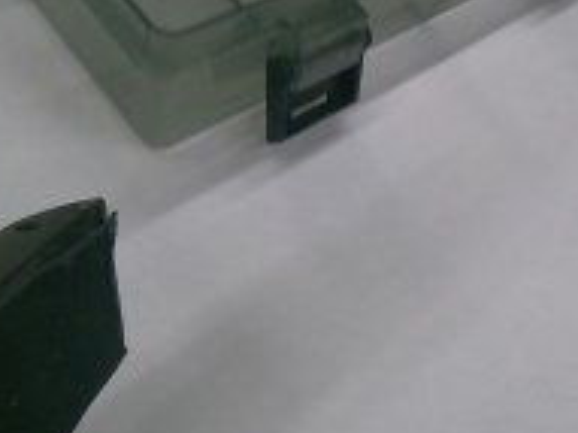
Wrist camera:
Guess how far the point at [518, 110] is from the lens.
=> 7.5 inches
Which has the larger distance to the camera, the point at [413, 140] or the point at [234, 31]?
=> The point at [413, 140]
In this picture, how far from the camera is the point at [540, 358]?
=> 6.1 inches
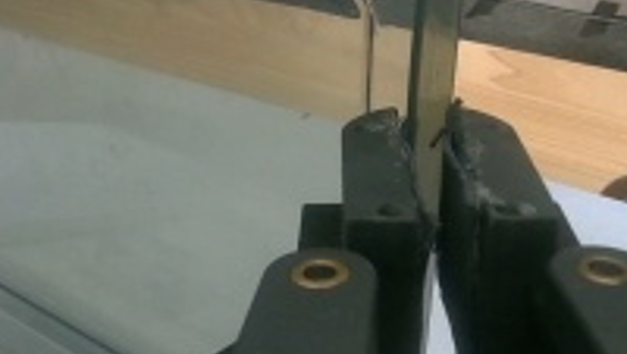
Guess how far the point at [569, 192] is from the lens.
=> 9.9 inches
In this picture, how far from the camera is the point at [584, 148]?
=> 11.5 inches
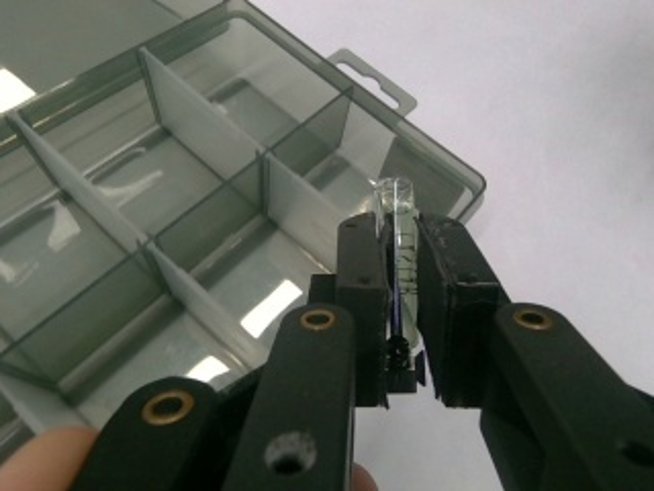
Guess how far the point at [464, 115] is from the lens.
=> 9.1 inches
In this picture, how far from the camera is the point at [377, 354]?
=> 3.1 inches
